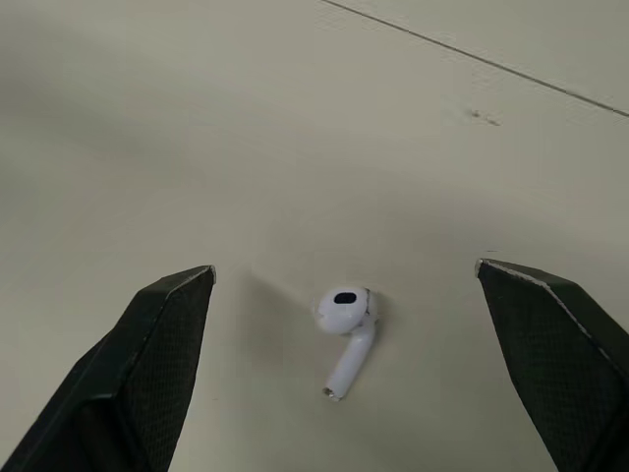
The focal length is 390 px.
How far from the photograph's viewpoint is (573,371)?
0.07 metres

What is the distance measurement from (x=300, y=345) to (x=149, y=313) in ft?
0.17

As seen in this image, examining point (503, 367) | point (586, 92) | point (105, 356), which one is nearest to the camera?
point (105, 356)

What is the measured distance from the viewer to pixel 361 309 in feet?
0.35

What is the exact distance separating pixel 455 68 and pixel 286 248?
0.313 feet

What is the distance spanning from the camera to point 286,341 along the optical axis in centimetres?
11.1

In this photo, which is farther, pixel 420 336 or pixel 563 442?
pixel 420 336

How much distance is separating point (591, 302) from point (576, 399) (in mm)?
18

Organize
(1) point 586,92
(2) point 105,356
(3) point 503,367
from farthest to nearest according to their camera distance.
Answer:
(1) point 586,92, (3) point 503,367, (2) point 105,356

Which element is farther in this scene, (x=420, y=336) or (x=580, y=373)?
(x=420, y=336)

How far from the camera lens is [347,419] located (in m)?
0.10

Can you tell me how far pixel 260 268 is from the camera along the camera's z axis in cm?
12.2

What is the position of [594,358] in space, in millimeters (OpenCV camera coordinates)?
(45, 19, 61)

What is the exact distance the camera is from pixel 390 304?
11.2 centimetres

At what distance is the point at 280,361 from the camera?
0.11 m

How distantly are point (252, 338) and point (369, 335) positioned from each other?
34mm

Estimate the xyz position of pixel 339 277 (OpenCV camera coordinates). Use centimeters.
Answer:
(0.7, 1.2, 11.8)

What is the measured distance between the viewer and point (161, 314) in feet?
0.23

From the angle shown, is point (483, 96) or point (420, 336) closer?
point (420, 336)

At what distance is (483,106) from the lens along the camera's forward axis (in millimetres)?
139

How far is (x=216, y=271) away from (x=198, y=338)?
3.4 centimetres

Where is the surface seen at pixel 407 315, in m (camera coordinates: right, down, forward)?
(0.026, 0.022, 0.110)

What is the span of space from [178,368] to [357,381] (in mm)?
51
